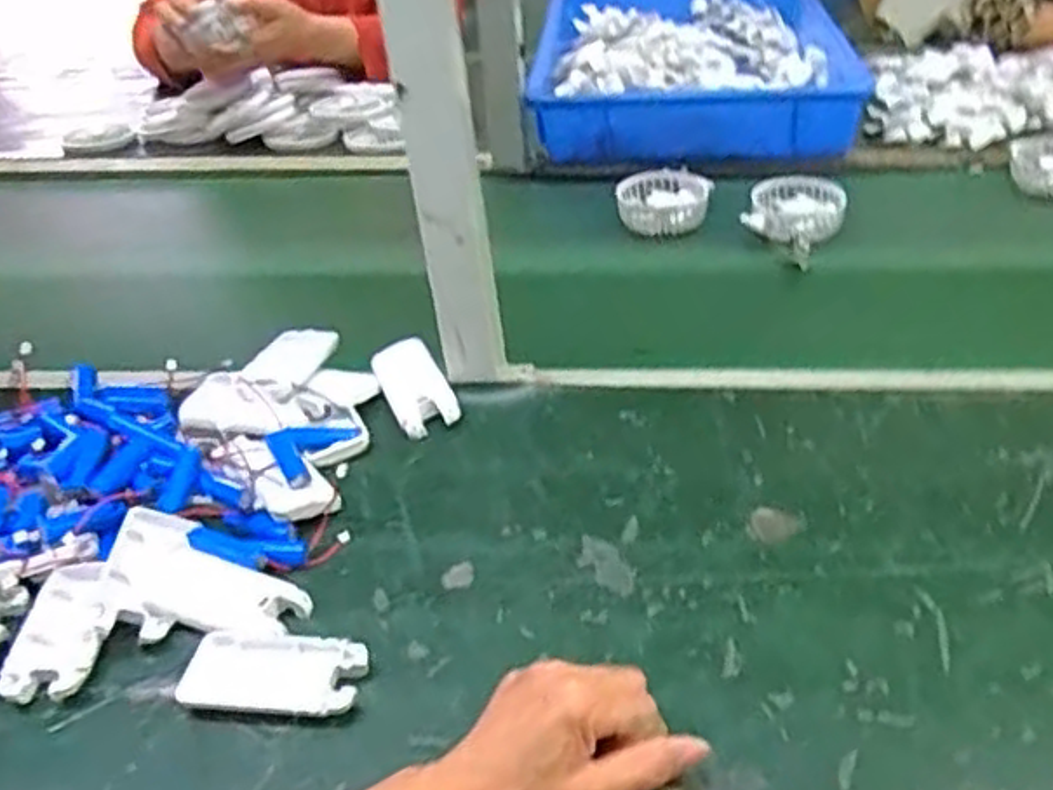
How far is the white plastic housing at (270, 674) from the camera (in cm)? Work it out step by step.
Edge pixels: (186, 667), (363, 678)
Physical size ≈ 9.8 cm
Apparent size = sqrt((363 - 186)^2 + (678 - 667)^2) = 177 px
Focal length ≈ 980 px
Depth = focal length * physical size / apparent size = 980 * 9.8 / 177 = 54.3 cm
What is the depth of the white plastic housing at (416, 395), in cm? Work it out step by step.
Edge pixels: (403, 339), (449, 427)
Physical size ≈ 7.5 cm
Apparent size = sqrt((449 - 403)^2 + (427 - 339)^2) = 99 px
Depth = focal length * physical size / apparent size = 980 * 7.5 / 99 = 74.2 cm
